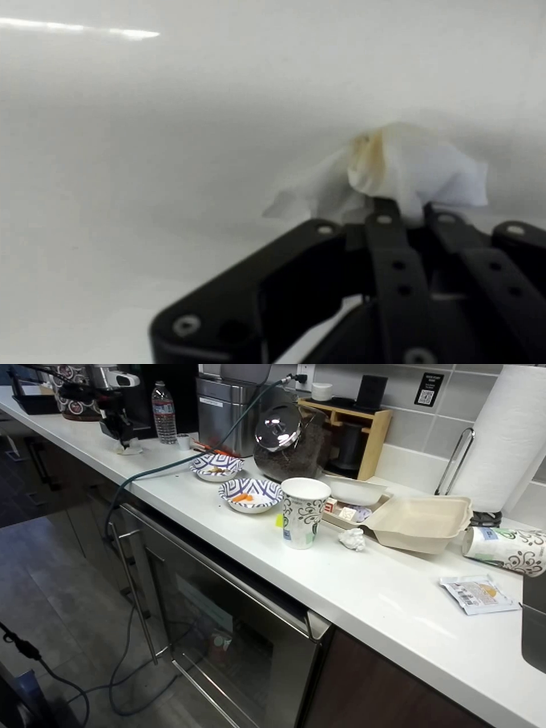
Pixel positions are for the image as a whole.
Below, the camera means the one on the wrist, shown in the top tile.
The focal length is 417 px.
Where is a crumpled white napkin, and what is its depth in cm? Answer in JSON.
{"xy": [436, 174], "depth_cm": 14.8}
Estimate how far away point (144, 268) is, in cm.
19.8
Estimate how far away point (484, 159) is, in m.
0.17
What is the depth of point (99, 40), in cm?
15.6
